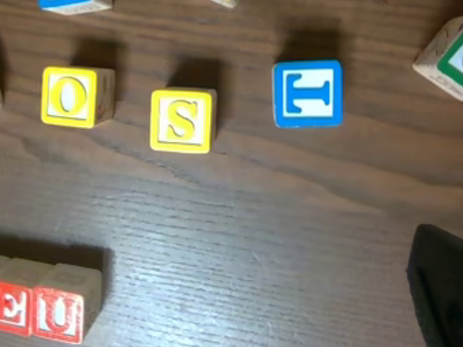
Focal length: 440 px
jaw tip to the yellow cube at x=183, y=105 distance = 13cm
